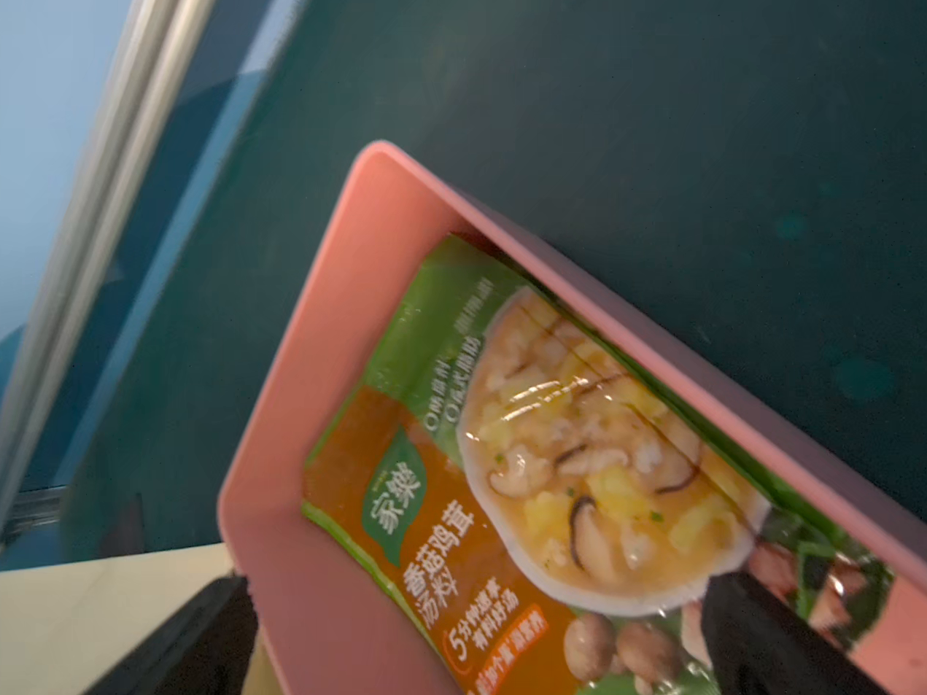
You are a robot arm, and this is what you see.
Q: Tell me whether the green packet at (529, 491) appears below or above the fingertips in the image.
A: Above.
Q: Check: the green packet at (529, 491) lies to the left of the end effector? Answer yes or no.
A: No.
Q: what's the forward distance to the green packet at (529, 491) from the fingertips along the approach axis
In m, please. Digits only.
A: 0.06
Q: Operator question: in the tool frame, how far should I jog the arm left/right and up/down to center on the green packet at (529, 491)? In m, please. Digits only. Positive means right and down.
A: [0.01, 0.02]
